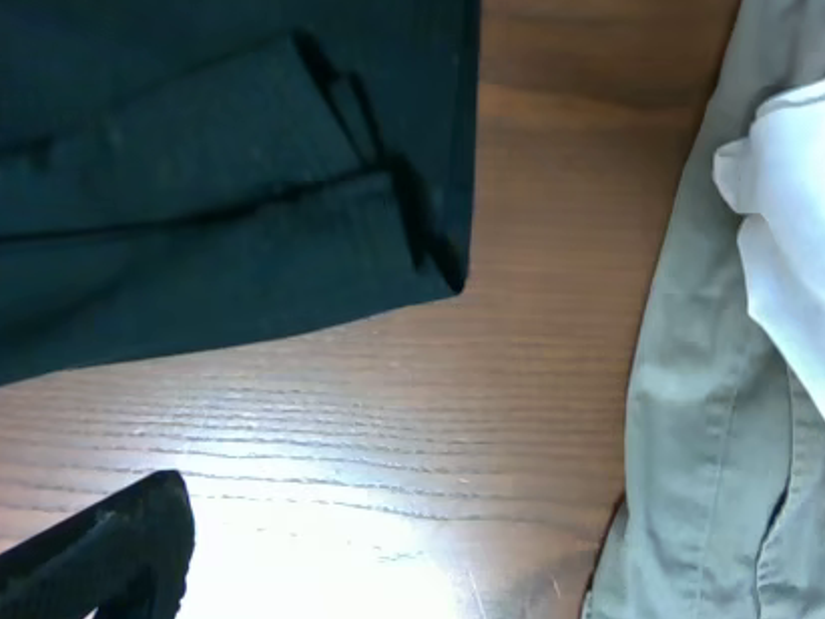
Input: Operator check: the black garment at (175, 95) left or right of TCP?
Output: Left, as far as I can tell.
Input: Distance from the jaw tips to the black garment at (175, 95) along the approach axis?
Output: About 7.7 inches, forward only.
